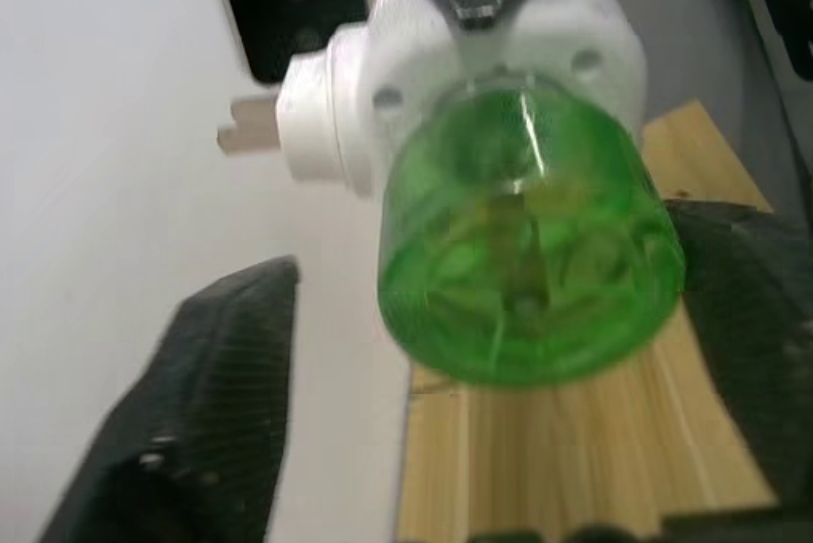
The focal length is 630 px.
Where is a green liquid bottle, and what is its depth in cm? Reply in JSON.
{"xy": [532, 266], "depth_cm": 9.4}
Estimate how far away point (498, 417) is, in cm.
39.1
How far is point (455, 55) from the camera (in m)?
0.110
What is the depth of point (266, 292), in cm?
9.5
